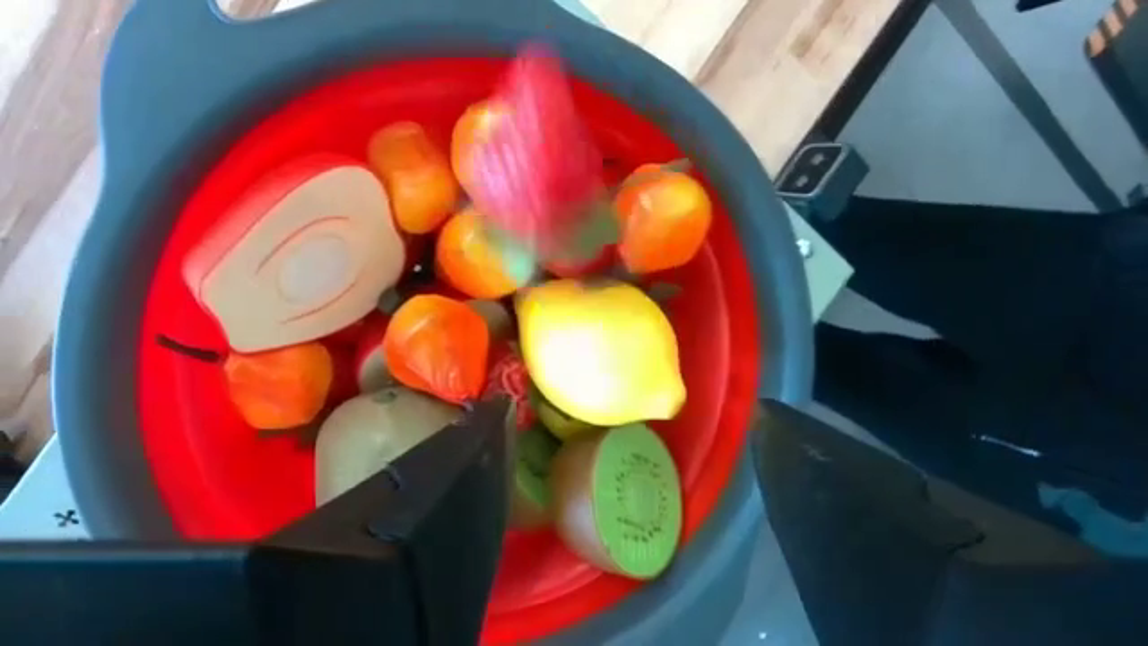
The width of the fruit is 4.6 cm.
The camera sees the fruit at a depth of 16.6 cm.
